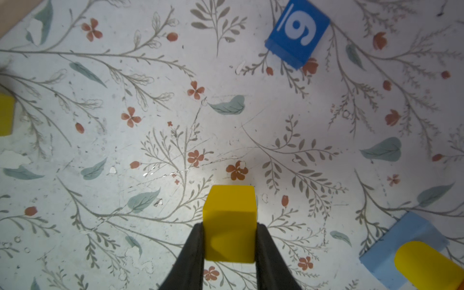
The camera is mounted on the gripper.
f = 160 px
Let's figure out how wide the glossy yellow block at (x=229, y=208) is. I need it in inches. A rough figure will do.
1 in
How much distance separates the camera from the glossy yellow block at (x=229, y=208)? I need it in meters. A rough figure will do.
0.09 m
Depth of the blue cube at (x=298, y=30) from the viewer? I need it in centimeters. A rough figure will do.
10 cm
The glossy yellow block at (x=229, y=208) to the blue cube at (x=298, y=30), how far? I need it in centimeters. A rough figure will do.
11 cm
